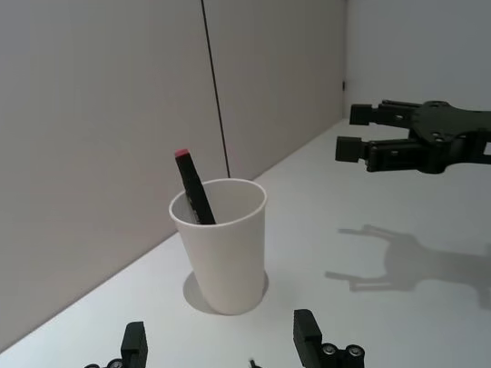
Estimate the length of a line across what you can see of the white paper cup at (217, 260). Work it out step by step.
Real span ~ 13.0 cm
Opposite edges: (217, 179), (217, 311)
Apparent span = 311 - 179 = 132 px
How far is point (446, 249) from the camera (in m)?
0.40
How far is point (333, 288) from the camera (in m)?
0.37
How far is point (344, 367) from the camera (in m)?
0.15
